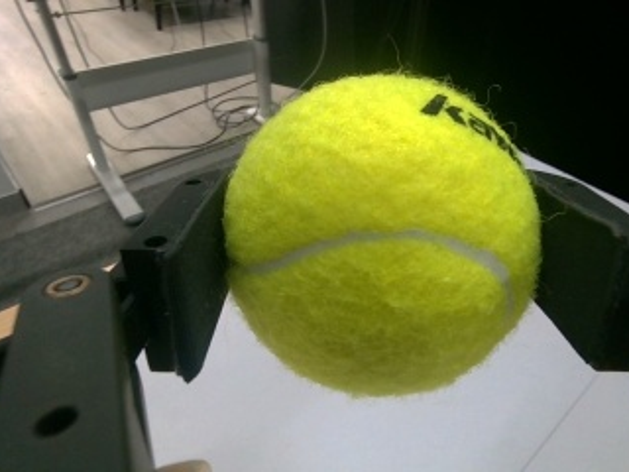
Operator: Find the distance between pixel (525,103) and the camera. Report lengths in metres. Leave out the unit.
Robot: 1.269
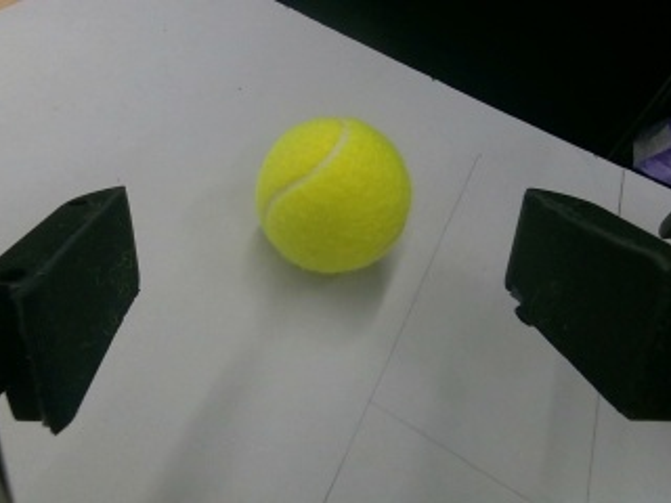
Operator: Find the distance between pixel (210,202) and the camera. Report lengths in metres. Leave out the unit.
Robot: 0.224
